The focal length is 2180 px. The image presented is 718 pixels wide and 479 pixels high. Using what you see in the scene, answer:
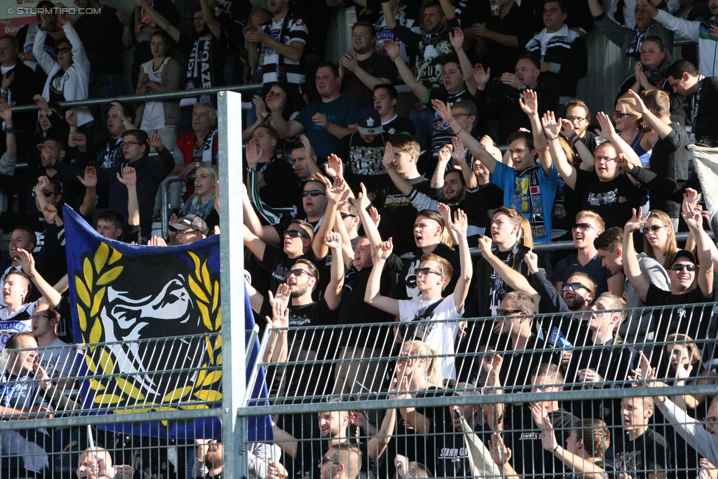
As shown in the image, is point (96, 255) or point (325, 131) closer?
point (96, 255)

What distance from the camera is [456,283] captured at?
49.7 feet

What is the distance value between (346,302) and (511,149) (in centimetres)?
218

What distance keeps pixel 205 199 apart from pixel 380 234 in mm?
2377

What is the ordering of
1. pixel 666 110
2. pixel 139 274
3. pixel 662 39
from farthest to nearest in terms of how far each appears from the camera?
pixel 662 39, pixel 666 110, pixel 139 274

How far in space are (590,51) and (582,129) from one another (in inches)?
196

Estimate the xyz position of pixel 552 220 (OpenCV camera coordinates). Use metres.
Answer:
(1.48, -0.15, 16.61)

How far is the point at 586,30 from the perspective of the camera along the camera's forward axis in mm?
21047

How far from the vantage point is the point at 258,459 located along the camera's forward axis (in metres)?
8.57

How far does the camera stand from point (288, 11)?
22.4 m

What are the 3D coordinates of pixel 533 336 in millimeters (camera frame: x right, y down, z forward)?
(945, 525, 11797)

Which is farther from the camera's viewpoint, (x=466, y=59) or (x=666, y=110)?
(x=466, y=59)

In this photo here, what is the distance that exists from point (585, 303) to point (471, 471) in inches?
224

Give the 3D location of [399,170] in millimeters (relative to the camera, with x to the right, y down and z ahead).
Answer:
(320, -552, 17422)

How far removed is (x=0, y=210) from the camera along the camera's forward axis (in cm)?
2317

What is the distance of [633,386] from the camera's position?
7.83 metres

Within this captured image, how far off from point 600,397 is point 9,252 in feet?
46.2

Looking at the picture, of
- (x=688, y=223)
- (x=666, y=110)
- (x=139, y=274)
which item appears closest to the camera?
(x=139, y=274)

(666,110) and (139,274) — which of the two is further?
(666,110)

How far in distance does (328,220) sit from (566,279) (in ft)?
8.43

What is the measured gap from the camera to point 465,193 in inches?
674

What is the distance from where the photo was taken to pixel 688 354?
895 centimetres

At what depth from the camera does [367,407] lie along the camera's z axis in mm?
7855
